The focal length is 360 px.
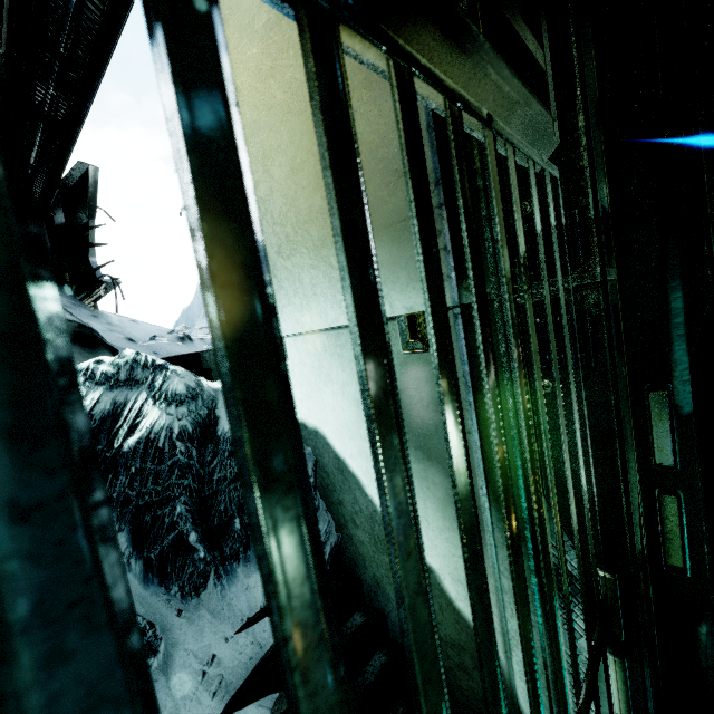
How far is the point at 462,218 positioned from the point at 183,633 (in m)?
1.95

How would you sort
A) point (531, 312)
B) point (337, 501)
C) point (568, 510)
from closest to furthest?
1. point (531, 312)
2. point (568, 510)
3. point (337, 501)

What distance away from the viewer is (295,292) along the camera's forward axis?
6.75 feet

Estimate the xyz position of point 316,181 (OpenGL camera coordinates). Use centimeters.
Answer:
(-20, 88, -179)

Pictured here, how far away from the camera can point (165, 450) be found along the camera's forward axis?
5.07 ft

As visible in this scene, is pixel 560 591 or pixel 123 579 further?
pixel 560 591

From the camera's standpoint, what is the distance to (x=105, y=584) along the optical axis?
212mm

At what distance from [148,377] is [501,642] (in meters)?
1.96

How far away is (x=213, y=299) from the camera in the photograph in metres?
0.27

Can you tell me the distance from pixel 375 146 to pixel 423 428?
1.26m

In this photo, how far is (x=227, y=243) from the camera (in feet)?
0.93

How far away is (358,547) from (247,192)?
86.3 inches

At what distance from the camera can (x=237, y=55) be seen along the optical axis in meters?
2.02

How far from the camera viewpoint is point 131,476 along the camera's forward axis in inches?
58.9

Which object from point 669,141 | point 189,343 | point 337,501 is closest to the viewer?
point 669,141

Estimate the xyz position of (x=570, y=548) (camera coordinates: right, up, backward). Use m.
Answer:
(0.77, -0.69, -1.29)

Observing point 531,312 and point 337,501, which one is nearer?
point 531,312

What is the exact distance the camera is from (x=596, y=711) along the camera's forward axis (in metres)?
1.03

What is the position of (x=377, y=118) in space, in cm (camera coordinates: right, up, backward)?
(9, 100, -150)

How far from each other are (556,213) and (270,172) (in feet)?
5.04

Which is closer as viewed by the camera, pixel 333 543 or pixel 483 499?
pixel 483 499

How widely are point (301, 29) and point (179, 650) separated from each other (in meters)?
2.06

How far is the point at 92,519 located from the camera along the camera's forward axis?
0.21 m
